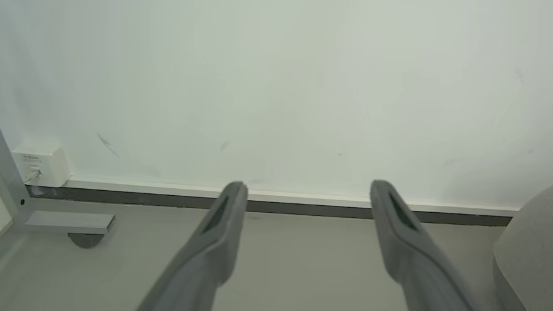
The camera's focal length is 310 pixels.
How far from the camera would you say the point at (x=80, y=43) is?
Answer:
Estimated at 0.627m.
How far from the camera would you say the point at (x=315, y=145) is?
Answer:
Estimated at 0.731m.
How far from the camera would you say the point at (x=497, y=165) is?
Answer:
Estimated at 0.746m.
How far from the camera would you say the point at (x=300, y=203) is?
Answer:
Estimated at 0.813m.
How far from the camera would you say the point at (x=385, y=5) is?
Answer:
Estimated at 0.569m.
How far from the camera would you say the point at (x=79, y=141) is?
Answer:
Estimated at 0.742m.
